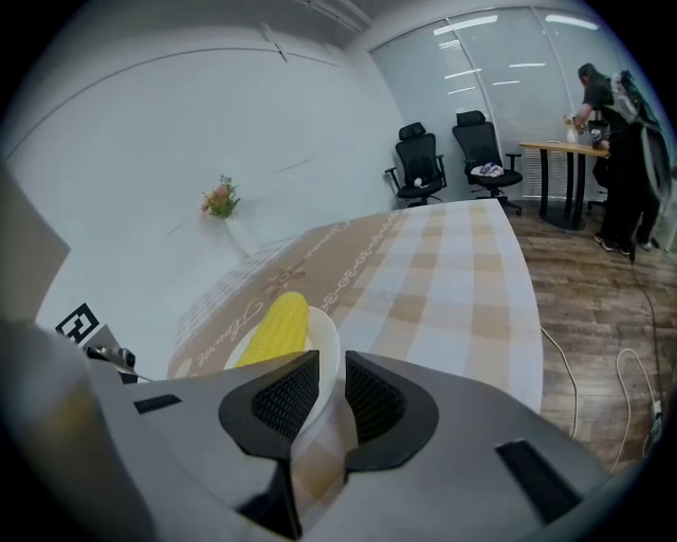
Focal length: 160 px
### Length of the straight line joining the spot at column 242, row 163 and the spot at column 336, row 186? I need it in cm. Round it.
The distance is about 69 centimetres.

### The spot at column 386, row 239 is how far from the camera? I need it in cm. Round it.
Estimated at 26 centimetres.

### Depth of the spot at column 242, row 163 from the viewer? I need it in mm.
666 millimetres or so.

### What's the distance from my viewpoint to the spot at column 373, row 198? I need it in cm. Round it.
It's about 151 centimetres away.

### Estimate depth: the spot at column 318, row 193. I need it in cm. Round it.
It's 103 centimetres away.

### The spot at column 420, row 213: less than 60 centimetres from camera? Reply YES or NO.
YES

